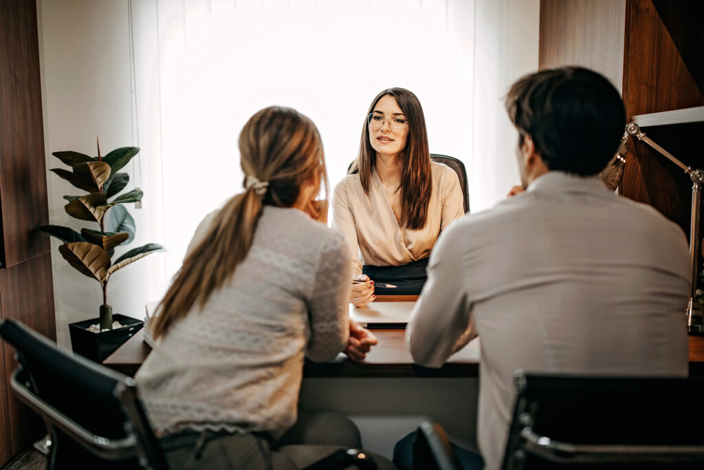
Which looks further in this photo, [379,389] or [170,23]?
[170,23]

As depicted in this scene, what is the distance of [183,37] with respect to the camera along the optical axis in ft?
10.5

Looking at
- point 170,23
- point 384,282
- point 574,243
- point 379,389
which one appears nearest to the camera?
point 574,243

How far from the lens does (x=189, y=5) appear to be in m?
3.18

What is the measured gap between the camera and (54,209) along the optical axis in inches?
122

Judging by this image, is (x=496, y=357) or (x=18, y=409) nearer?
(x=496, y=357)

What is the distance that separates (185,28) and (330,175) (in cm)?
118

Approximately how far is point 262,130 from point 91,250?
1709 millimetres

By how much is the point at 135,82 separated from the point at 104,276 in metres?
1.22

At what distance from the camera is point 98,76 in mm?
3135

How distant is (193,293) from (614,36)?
201 cm

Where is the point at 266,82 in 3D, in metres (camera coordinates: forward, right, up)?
(3.27, -0.50, 0.90)

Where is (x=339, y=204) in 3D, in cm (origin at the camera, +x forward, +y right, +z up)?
(248, -5, 13)

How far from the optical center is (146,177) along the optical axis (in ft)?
10.6

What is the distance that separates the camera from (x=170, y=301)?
1110mm

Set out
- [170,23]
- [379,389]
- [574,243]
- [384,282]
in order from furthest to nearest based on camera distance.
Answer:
[170,23]
[384,282]
[379,389]
[574,243]

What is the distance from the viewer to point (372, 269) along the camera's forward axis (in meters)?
2.45

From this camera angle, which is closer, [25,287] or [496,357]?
[496,357]

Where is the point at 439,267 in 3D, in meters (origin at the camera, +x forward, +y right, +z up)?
(1.04, 0.16, -0.06)

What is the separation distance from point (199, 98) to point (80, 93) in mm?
644

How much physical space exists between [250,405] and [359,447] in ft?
1.33

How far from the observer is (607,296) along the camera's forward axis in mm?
918

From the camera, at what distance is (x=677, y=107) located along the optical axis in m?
2.14
